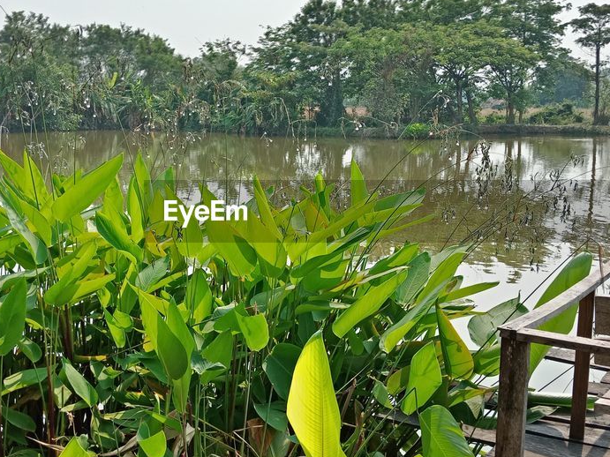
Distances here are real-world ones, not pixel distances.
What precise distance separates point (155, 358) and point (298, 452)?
1.10ft

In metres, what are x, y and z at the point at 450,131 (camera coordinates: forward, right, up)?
(2.48, 0.46, 0.31)

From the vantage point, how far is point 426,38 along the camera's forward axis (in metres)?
28.2

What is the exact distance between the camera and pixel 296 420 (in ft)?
3.20

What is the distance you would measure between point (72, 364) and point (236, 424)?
0.35 metres

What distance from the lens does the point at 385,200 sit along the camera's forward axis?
6.56ft

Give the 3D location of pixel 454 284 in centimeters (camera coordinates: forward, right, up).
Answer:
(185, 35, -13)

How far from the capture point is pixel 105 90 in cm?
227

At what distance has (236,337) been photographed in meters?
1.55

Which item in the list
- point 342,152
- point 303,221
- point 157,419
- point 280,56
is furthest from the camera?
point 280,56

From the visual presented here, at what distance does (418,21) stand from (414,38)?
13.1ft

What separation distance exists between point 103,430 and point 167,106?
1753 mm

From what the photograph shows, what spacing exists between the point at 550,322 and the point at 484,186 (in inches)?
116

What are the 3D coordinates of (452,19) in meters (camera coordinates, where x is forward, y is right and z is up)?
(33.33, 6.33, 8.96)

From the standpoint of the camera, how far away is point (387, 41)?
2804 cm

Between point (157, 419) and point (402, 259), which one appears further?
point (402, 259)

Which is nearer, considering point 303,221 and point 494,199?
point 303,221

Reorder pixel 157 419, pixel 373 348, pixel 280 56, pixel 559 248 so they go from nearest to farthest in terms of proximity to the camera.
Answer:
pixel 157 419 < pixel 373 348 < pixel 559 248 < pixel 280 56

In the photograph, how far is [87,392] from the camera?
1369mm

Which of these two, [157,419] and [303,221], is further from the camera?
[303,221]

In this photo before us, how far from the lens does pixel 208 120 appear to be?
7.60ft

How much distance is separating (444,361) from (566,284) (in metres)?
0.36

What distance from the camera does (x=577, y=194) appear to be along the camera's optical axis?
11.1 metres
